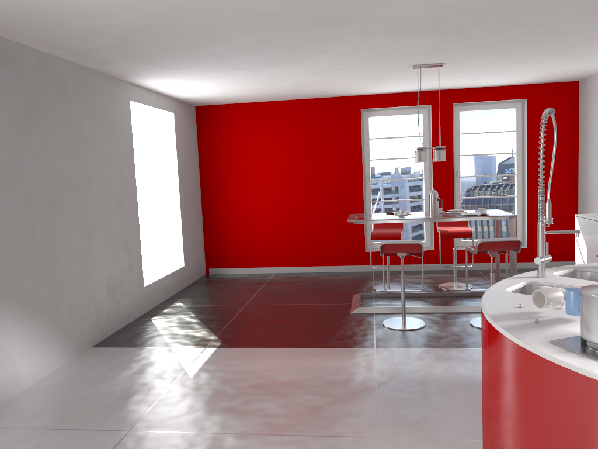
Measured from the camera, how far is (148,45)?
421 centimetres

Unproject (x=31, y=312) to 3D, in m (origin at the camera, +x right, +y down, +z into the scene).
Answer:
(-2.06, 0.68, 3.98)

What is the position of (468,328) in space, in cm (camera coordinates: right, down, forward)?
(158, 98, 484)

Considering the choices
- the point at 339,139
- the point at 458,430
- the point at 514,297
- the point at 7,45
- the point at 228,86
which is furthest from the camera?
the point at 339,139

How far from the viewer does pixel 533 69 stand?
611 centimetres

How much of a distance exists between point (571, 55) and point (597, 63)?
2.54 feet

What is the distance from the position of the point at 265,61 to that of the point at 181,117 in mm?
2678

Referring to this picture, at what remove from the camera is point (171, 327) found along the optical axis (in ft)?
17.5

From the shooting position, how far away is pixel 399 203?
305 inches

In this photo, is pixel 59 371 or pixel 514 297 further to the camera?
pixel 59 371

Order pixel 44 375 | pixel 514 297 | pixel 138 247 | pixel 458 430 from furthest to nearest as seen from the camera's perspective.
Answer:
pixel 138 247 > pixel 44 375 > pixel 458 430 > pixel 514 297

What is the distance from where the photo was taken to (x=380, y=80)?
252 inches

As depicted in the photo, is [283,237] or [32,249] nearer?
[32,249]

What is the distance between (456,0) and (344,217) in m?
4.57

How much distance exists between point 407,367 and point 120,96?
157 inches

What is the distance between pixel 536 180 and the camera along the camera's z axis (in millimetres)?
7329

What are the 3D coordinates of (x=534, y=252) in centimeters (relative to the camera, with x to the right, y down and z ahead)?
(338, 41, 744)

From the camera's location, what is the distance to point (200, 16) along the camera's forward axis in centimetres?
350

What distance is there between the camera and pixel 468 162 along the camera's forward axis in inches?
297

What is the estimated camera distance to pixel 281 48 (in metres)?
4.51

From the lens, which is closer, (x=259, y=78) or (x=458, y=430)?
(x=458, y=430)

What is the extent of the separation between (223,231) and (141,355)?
3657mm

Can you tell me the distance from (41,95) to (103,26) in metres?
0.98
